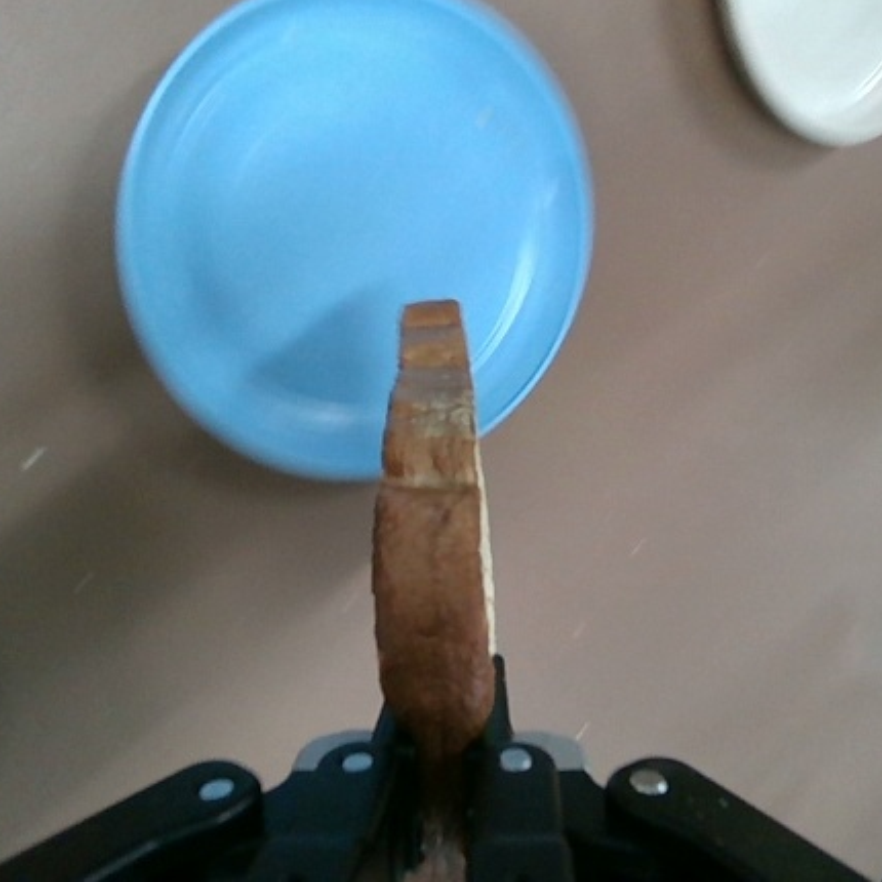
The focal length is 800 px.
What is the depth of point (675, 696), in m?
0.534
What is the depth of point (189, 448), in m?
0.331
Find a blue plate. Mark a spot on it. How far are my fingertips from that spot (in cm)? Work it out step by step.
Where the fingertips would meet: pixel (451, 698), depth ≈ 16.4 cm
Blue plate: pixel (359, 148), depth ≈ 31.7 cm
Ahead = object depth - fingertip depth = 31.7 - 16.4 = 15.3 cm
Right of the fingertips ≈ -4.6 cm
Down from the fingertips ≈ -16.2 cm
Distance = √(ahead² + right² + down²) = √(15.3² + (-4.6)² + (-16.2)²) = 22.8 cm
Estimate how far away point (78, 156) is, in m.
0.284
